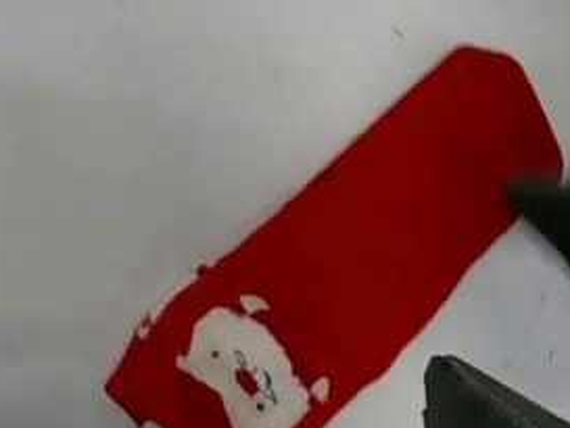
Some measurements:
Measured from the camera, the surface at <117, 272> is 30 centimetres away.
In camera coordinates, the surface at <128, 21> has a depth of 31 centimetres.
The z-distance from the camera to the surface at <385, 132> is 36 centimetres.
